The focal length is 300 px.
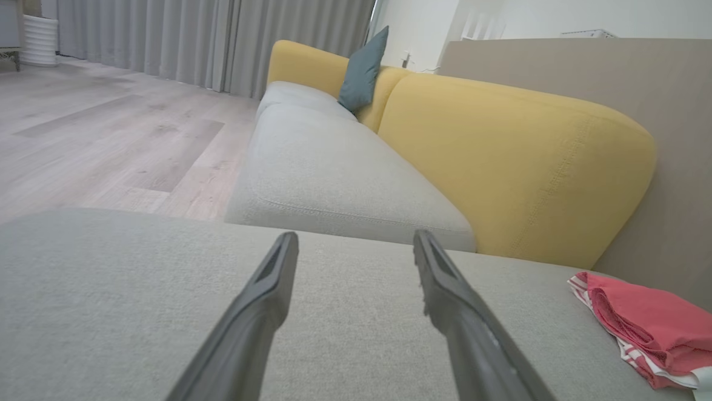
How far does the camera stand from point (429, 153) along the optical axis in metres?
1.064

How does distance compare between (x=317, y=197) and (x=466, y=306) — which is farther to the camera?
(x=317, y=197)

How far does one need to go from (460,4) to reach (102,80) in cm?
272.4

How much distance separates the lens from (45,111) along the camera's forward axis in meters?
1.483

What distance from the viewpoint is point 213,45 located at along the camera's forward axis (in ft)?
10.183

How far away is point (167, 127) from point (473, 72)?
5.692ft

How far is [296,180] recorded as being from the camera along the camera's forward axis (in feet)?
2.033

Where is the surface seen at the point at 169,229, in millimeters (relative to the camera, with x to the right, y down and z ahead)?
(-223, 35, 347)

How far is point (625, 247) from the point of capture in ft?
2.338

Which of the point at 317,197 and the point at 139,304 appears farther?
the point at 317,197

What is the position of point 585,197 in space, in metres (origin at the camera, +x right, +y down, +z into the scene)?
(0.490, -0.007, 0.624)

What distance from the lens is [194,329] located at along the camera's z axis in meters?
0.222

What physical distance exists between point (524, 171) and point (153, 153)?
1514mm

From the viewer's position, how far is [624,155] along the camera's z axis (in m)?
0.605

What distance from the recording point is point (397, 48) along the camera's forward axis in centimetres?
244.5

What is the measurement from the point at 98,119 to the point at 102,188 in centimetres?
87.6

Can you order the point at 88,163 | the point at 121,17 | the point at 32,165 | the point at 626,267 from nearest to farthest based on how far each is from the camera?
1. the point at 626,267
2. the point at 32,165
3. the point at 88,163
4. the point at 121,17

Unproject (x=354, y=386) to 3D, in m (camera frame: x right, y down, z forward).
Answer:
(-0.001, 0.138, 0.212)

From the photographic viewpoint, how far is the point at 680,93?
0.667 metres

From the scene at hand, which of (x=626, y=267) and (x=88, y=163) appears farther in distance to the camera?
(x=88, y=163)

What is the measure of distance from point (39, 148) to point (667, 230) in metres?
2.049

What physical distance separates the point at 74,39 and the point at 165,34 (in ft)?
2.886

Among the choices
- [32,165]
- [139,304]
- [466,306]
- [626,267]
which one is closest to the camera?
[466,306]
